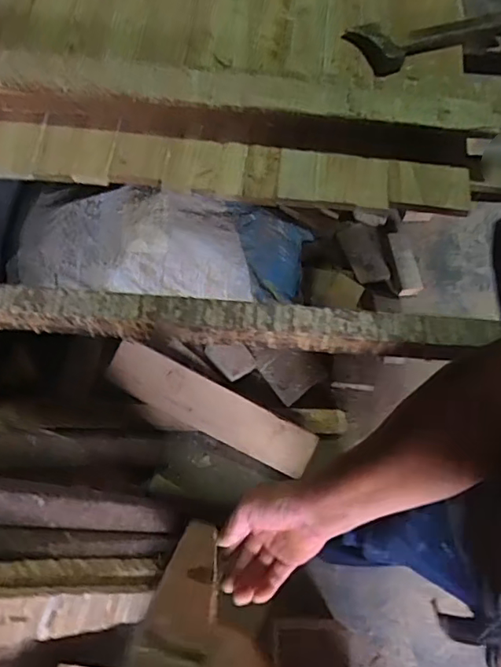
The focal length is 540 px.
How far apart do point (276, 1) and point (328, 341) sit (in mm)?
643

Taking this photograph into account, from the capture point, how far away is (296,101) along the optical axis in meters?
0.83

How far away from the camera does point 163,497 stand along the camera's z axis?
1349 millimetres

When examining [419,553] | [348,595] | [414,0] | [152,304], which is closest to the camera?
[419,553]

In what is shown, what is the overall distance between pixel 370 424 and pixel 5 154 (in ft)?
3.47

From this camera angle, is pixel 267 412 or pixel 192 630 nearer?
pixel 192 630

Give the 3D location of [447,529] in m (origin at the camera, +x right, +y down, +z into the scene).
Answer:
(0.232, 0.231, 0.647)

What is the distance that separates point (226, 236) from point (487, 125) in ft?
2.06

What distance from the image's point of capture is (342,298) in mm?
1491

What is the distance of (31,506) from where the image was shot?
2.877 feet

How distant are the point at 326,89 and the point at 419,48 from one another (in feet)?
0.70

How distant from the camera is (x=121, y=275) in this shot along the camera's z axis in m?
1.27

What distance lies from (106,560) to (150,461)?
12.14 inches

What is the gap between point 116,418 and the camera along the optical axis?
1526mm

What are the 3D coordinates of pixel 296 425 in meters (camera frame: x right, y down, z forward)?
(0.115, 0.228, 1.355)

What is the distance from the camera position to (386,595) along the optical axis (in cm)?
132.6

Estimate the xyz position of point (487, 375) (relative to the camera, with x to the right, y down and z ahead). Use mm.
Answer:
(189, 34, 432)

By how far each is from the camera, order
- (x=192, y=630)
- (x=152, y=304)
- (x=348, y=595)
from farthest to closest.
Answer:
(x=348, y=595) > (x=152, y=304) > (x=192, y=630)

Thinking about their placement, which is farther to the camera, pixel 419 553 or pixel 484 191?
pixel 484 191

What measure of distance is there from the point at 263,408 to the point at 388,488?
85.5cm

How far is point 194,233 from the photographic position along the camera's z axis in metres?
1.27

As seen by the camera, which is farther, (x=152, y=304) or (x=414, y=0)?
(x=414, y=0)

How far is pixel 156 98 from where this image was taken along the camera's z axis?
84.1 centimetres
